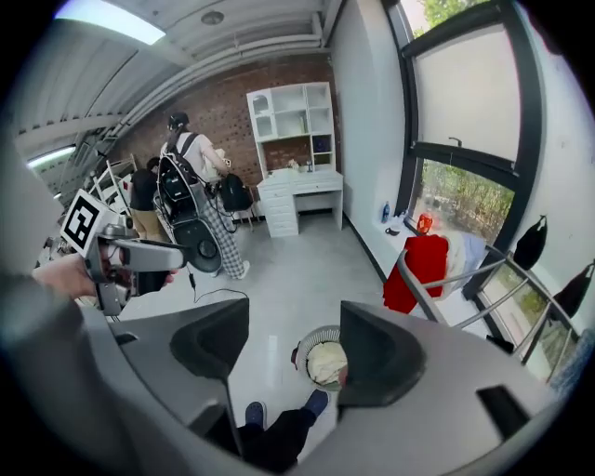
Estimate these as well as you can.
What's the depth to point column 363, row 163?
1. 4.1 ft
2. 2.1 ft
-> 1
Find the distance between point column 363, row 191 and the camera.
1. 2.6 ft
2. 4.5 ft
3. 1.5 ft
-> 2
Answer this for the image: point column 416, row 261 closer to the camera than point column 225, row 205?
1. Yes
2. No
-> 1
How far would I have to move to get from point column 256, row 175 to point column 416, row 261 in a straight line?
1. 13.7 ft
2. 7.5 ft
3. 2.3 ft
4. 4.1 ft
-> 2
What's the depth to point column 335, row 212?
1. 6.9 ft
2. 3.3 ft
-> 1
what is distance between point column 225, row 205 and point column 275, row 244
1. 3.3 ft
2. 13.6 ft
3. 6.6 ft
-> 1
